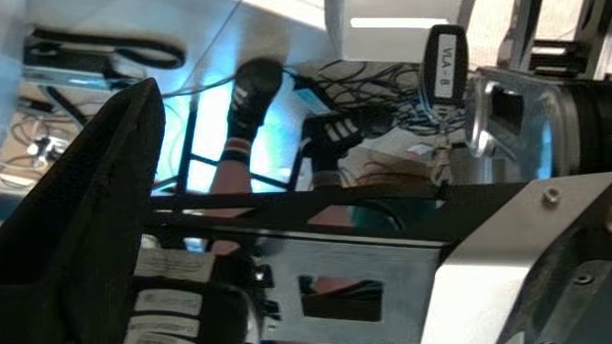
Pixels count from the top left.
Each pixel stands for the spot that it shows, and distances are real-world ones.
> Distance from the spot at (567, 167) to the spot at (168, 249)? Tell me briefly.
Approximately 10.7 inches.
> Can you measure the spot at (243, 258) to the spot at (41, 136)? Tell me briefly.
Looks like 70.7 inches.
> Tell me if the spot at (567, 167) is farther away than the spot at (404, 107).
no
> Give me the range from the camera to the spot at (243, 258). Tell me briefly.
Estimated at 14.4 inches.
> distance camera the spot at (529, 107)
Tell me briefly.
The depth is 19.6 inches.
> Okay, the spot at (41, 136) versus the spot at (397, 231): which one's closer to the camera? Tell me briefly.
Pretty sure it's the spot at (397, 231).
